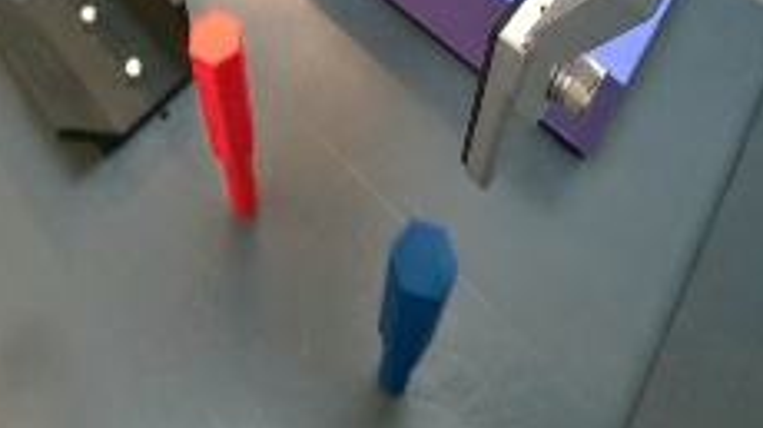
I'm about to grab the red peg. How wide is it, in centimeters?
Around 1.9 cm across.
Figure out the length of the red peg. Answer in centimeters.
It's 9.4 cm long.
